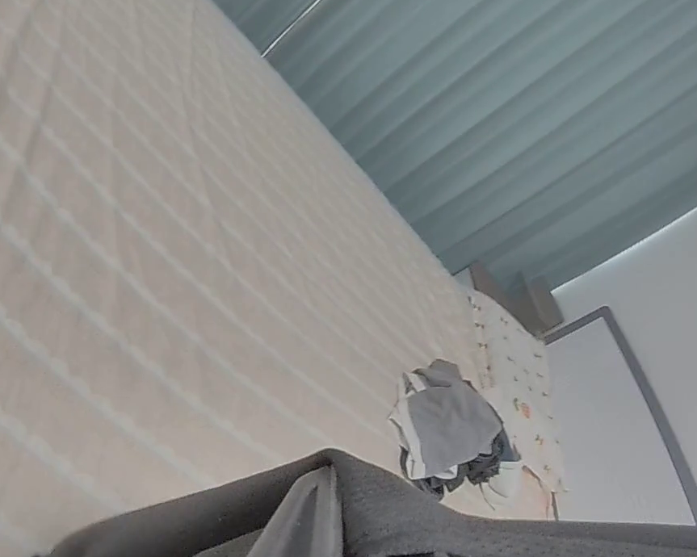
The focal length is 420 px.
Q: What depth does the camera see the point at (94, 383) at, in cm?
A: 38.8
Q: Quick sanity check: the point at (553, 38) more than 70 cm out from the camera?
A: Yes.
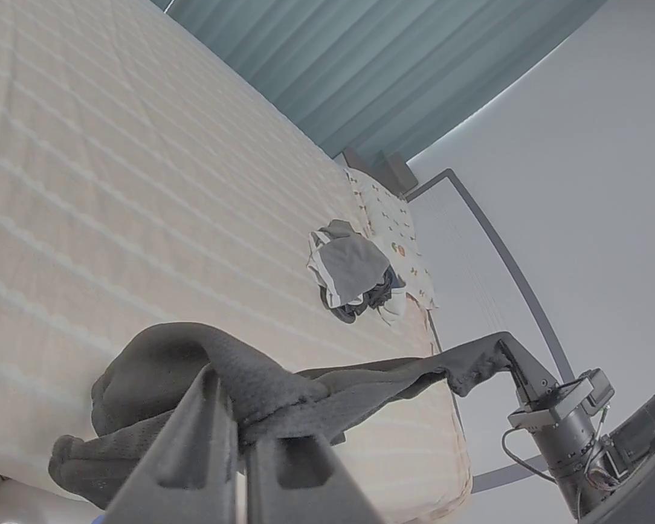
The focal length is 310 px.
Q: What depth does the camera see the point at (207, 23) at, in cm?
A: 122.0
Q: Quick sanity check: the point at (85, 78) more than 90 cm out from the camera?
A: No.
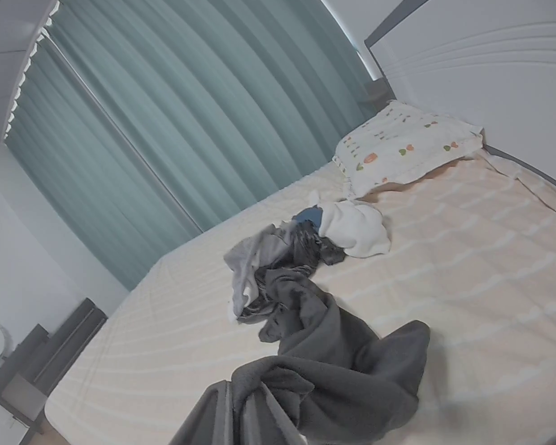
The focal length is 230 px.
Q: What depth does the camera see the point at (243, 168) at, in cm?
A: 173.6
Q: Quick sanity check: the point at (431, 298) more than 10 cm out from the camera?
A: Yes.
